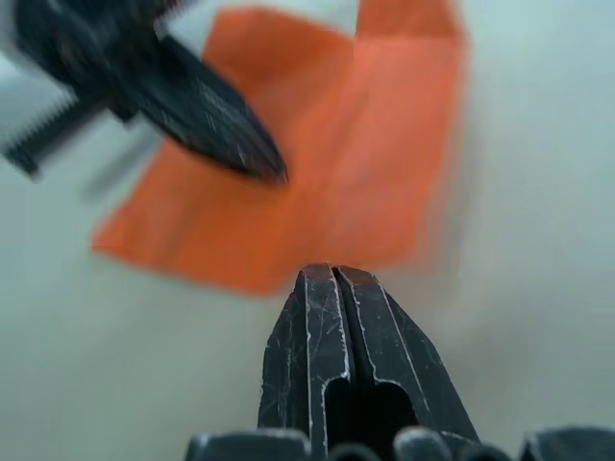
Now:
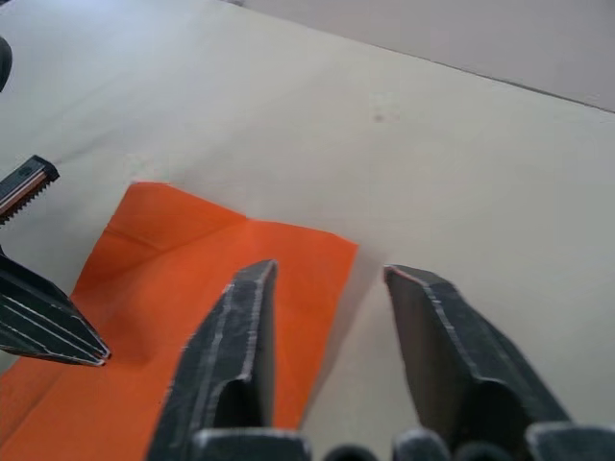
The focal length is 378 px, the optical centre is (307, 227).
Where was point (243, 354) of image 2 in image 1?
on the gripper
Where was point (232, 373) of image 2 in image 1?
on the gripper
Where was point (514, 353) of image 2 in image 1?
on the gripper
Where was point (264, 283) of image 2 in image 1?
on the gripper
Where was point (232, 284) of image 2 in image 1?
on the gripper
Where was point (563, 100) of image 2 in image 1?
out of view
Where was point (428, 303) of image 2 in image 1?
on the gripper
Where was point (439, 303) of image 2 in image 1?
on the gripper
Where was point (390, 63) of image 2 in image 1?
out of view
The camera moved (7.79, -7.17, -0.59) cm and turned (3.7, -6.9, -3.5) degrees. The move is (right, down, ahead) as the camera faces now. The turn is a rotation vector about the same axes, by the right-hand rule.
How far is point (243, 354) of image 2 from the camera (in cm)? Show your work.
Same point in image 1: it moves with the camera, so can't triangulate
Estimated depth ~ 6.2 cm
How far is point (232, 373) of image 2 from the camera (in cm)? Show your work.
Same point in image 1: it moves with the camera, so can't triangulate
Estimated depth ~ 5.9 cm
